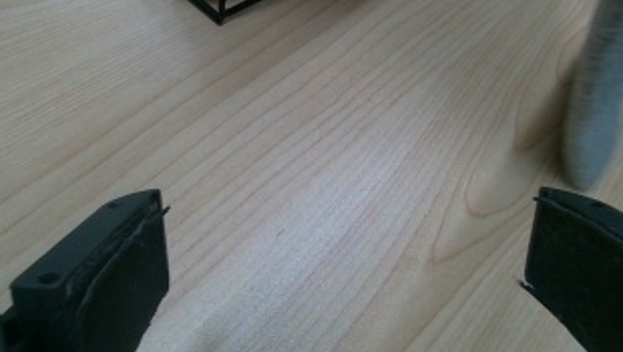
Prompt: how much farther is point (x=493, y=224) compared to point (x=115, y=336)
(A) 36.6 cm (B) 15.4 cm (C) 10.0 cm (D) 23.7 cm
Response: C

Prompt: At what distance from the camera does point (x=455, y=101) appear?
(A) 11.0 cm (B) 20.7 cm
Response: B

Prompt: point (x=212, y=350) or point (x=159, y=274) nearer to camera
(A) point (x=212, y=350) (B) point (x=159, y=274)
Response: B

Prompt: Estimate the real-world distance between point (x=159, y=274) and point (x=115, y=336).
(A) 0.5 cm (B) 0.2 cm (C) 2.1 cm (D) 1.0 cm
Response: C

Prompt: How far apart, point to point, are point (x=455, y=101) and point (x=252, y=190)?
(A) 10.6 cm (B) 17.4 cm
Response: A

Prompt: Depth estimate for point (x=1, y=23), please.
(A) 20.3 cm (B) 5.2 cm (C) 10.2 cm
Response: A

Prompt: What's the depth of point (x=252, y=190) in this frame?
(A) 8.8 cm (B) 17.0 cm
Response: B

